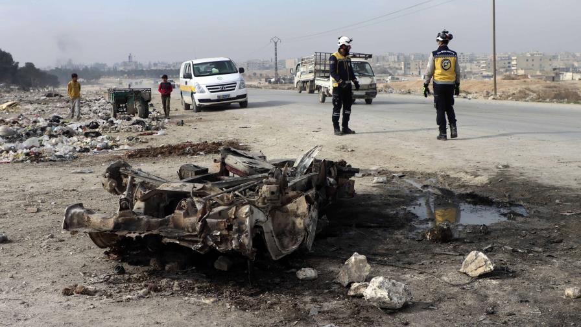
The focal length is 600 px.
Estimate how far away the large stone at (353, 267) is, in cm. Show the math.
Edge pixels: (365, 255), (342, 286)
Actual size: about 29.5 cm
Size in the image = sqrt((365 - 342)^2 + (286 - 255)^2) = 39 px
Distance from the camera = focal length * actual size / size in the image = 600 * 29.5 / 39 = 453.8 cm
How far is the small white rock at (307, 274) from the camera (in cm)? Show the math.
Edge pixels: (296, 273), (318, 273)
Actual size: about 18.2 cm
Size in the image = 318 - 296 = 22 px
Distance from the camera = focal length * actual size / size in the image = 600 * 18.2 / 22 = 496.4 cm
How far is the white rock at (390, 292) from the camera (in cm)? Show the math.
Edge pixels: (366, 286), (409, 301)
Actual size: about 32.0 cm
Size in the image = sqrt((409 - 366)^2 + (301 - 286)^2) = 46 px
Distance from the camera = focal length * actual size / size in the image = 600 * 32.0 / 46 = 417.4 cm
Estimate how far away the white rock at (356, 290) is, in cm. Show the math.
Edge pixels: (347, 295), (368, 282)
Actual size: about 18.1 cm
Size in the image = sqrt((368 - 347)^2 + (295 - 282)^2) = 25 px
Distance from the camera = focal length * actual size / size in the image = 600 * 18.1 / 25 = 434.4 cm
